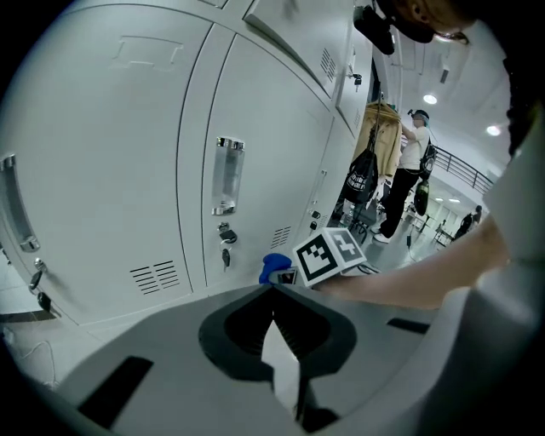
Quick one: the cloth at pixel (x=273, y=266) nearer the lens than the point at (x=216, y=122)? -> No
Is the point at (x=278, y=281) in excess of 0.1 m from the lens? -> Yes
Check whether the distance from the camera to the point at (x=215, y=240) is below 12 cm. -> No
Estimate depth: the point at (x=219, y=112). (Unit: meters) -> 0.117 m
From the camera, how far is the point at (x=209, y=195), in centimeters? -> 16.1 cm
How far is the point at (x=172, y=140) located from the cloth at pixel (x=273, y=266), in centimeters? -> 26.9 cm
